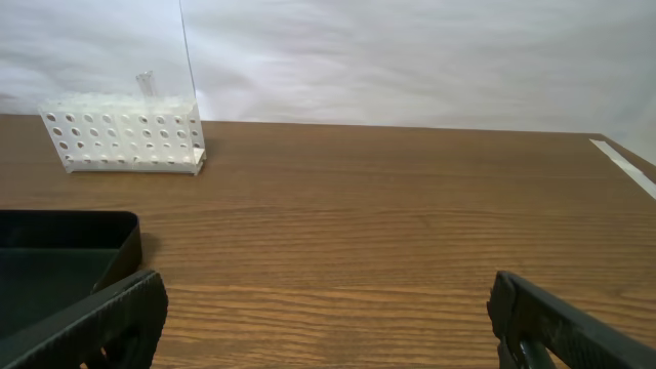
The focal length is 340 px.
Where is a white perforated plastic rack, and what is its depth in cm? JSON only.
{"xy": [117, 132], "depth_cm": 42.9}
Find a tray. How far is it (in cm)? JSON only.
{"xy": [69, 250], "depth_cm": 33.2}
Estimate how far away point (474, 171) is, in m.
0.501
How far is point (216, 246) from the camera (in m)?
0.349
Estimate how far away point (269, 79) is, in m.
0.581
